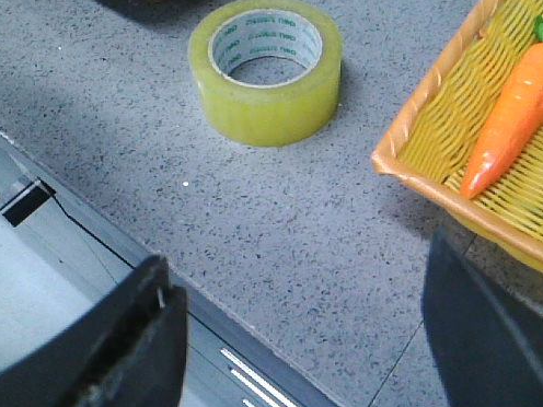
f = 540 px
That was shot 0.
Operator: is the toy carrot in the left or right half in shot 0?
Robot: right
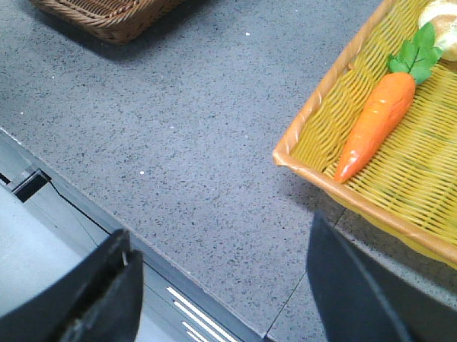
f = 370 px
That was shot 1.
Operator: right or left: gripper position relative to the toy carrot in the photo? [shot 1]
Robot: left
